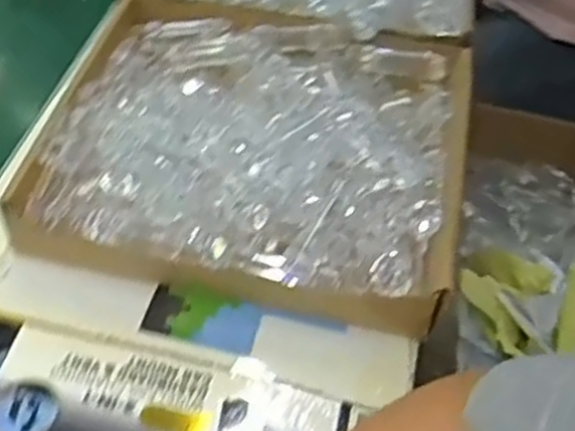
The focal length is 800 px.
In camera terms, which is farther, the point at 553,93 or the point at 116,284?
the point at 553,93

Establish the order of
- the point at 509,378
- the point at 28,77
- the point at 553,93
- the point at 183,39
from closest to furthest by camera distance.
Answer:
the point at 509,378, the point at 183,39, the point at 28,77, the point at 553,93

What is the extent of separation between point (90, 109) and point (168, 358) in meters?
0.198

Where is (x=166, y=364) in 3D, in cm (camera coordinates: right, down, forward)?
(-7.9, 9.6, 52.1)

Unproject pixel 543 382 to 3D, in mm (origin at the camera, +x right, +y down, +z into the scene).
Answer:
(123, 80, 395)

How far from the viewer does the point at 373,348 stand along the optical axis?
0.543 metres

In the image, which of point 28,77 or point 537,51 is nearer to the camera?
point 28,77

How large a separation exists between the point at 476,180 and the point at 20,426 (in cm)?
55.5

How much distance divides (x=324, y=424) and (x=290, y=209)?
14.2 cm

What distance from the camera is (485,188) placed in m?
0.872

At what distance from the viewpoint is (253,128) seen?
0.577m

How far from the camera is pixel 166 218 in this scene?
51.8 centimetres

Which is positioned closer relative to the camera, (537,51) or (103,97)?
(103,97)

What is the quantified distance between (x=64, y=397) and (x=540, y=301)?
1.457ft

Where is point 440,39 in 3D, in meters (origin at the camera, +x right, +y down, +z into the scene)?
(0.132, -0.152, 0.684)

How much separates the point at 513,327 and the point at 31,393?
1.506ft

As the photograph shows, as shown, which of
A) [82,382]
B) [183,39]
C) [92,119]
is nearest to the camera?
[82,382]

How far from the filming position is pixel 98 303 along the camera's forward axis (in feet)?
1.797

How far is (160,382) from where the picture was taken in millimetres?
515

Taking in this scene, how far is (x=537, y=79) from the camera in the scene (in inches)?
36.59

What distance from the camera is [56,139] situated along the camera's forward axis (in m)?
0.561

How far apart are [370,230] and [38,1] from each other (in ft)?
1.588

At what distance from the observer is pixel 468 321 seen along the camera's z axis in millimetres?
745
